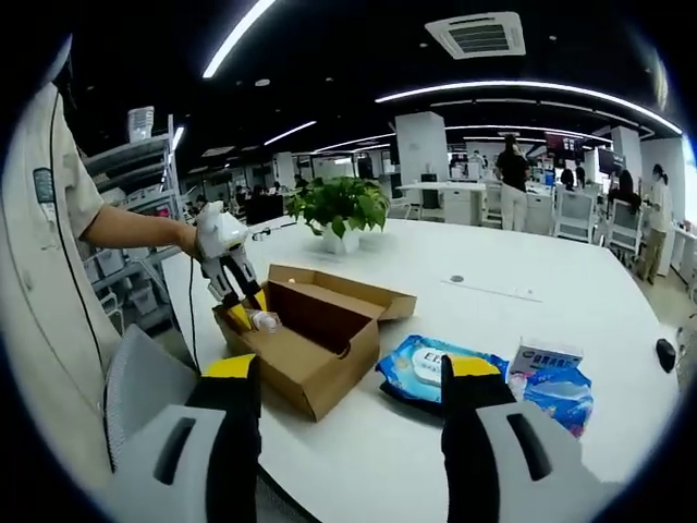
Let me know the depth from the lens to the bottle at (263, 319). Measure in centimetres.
around 33.1 cm

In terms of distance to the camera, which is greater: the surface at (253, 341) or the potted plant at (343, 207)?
the potted plant at (343, 207)

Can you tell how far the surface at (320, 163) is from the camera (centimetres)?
around 568.9 cm

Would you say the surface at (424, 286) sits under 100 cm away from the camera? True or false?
true

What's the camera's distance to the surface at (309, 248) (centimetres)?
around 98.3 cm

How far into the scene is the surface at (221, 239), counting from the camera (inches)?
around 11.4 in

